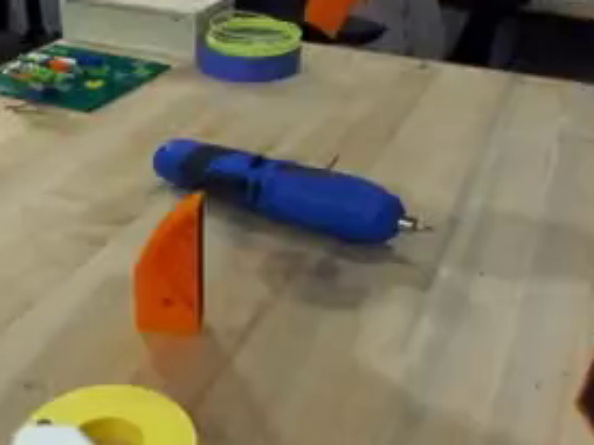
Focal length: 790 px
What gripper opening do I need for the blue screwdriver? Use cm. Answer in a sentence.
Answer:
My estimate is 4.2 centimetres.
What's the range from the camera to the yellow disc near (137, 424)? Use cm. Tell me briefly.
Answer:
39.3 centimetres or so.
How far is the blue screwdriver from me, looking through this camera? Use cm. Answer in a sentence.
Answer:
That's 55.6 centimetres.
What is the longest dimension of the blue screwdriver? Use cm. Tell me briefly.
Answer:
About 21.5 centimetres.
